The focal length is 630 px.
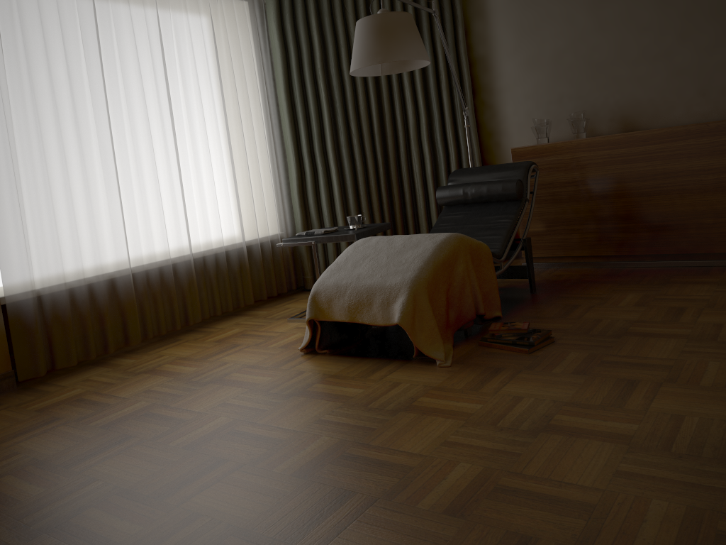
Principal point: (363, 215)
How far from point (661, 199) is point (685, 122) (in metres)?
0.66

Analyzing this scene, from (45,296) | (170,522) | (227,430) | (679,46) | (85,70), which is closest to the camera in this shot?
(170,522)

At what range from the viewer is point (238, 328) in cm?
391

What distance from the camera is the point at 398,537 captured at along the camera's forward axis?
4.93ft

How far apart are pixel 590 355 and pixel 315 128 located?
2.79 metres

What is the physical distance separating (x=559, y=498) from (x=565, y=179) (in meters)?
3.10

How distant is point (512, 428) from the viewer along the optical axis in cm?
201

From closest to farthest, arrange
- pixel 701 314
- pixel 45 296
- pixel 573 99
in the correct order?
pixel 701 314 < pixel 45 296 < pixel 573 99

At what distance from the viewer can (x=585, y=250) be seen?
14.3ft

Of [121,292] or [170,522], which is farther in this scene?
[121,292]

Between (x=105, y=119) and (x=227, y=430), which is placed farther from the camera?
(x=105, y=119)

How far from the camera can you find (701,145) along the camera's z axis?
3.86 meters

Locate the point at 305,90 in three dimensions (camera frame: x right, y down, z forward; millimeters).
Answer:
(-432, -951, 4745)

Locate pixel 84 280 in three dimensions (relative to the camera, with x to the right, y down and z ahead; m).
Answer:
(-1.52, 0.35, 3.42)

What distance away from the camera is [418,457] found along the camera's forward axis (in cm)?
190

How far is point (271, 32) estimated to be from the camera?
470 cm

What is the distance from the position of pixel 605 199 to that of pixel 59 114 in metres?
3.42

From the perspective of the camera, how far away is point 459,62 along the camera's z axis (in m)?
4.96

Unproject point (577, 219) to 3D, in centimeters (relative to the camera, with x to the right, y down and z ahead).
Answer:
(149, 2, 436)

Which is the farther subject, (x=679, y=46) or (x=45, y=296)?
(x=679, y=46)

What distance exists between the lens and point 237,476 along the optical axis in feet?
6.31

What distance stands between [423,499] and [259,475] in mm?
543

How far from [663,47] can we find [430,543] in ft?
12.9
